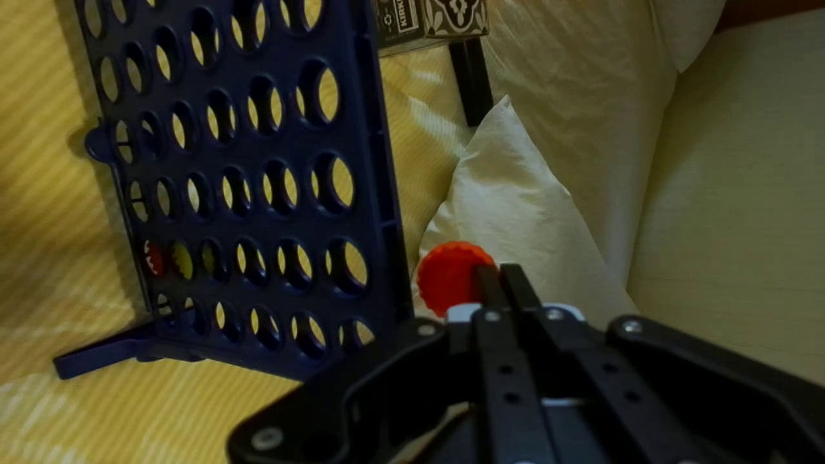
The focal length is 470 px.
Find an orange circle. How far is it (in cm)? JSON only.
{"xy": [446, 278], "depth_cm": 17.3}
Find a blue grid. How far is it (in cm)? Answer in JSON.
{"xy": [305, 222], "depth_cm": 20.2}
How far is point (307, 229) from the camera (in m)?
0.202
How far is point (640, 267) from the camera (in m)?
1.296
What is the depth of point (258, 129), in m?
0.207
